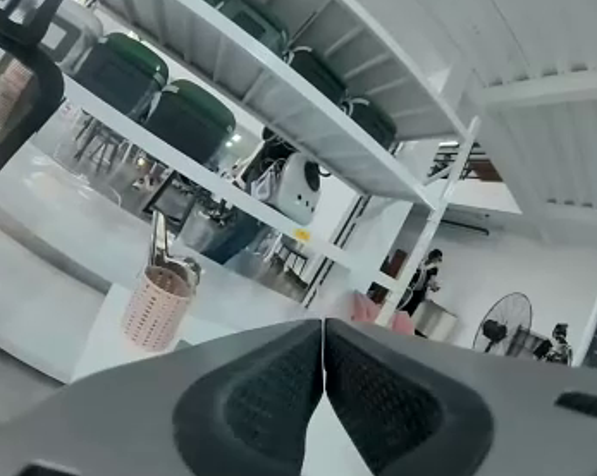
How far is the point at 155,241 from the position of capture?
38.3 centimetres

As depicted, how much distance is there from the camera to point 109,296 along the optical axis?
418 mm

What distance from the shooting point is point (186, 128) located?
0.86 m

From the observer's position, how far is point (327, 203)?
490.7 cm

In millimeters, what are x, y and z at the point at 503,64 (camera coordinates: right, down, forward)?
(1717, -1414, 1471)

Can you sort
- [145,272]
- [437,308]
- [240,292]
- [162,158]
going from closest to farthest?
[145,272]
[162,158]
[240,292]
[437,308]

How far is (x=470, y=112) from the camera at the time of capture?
6.522ft

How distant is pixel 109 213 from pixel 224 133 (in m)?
0.73

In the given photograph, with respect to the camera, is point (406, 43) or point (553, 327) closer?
point (406, 43)

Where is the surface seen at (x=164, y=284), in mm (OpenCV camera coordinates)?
(-202, 74, 378)

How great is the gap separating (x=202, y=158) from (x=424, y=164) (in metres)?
1.53

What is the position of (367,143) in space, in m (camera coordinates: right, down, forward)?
(0.272, -0.374, 0.955)

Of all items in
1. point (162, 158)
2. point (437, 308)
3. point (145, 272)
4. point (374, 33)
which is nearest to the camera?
point (145, 272)

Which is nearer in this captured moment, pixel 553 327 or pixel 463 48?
pixel 463 48

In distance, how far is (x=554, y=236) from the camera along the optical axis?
10.359 ft

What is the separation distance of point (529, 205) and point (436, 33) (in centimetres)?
275.2

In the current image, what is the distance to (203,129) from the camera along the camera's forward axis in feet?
2.89

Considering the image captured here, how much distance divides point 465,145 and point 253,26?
3.977 feet

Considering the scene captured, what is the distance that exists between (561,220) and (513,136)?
1.68m

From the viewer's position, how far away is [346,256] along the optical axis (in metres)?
1.05

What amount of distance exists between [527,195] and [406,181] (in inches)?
113.81

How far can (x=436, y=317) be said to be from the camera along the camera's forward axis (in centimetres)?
472.3
